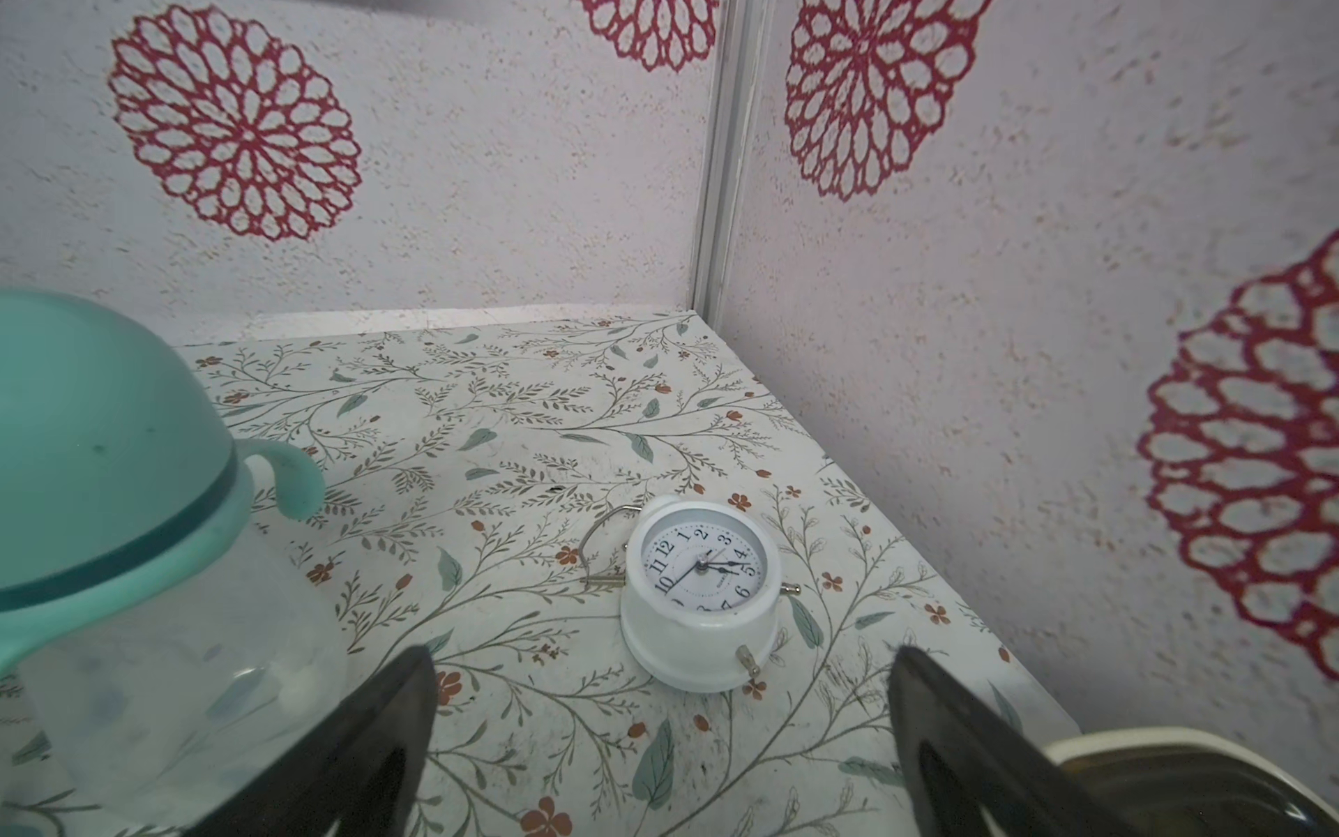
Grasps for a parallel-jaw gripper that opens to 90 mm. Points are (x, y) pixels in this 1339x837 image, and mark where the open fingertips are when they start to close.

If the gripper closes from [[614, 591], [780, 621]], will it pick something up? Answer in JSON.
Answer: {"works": true}

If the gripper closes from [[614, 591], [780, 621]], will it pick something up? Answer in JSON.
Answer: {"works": true}

